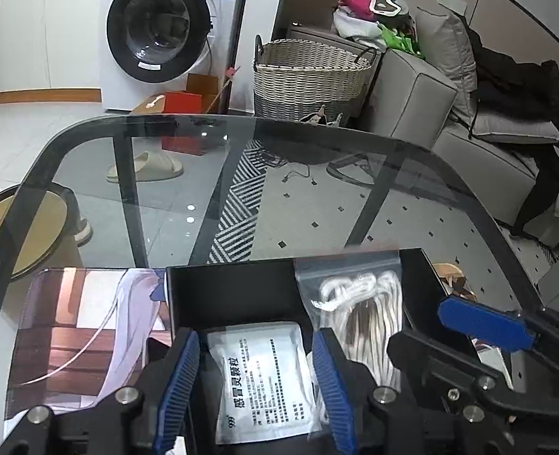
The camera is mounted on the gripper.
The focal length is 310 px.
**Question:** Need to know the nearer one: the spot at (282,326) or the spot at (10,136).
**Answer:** spot at (282,326)

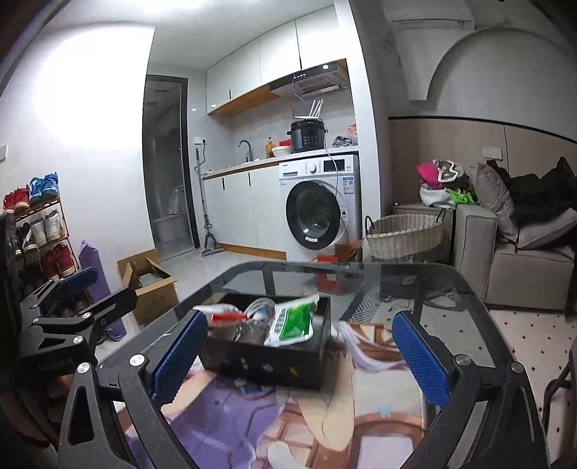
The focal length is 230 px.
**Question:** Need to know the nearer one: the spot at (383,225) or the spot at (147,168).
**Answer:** spot at (383,225)

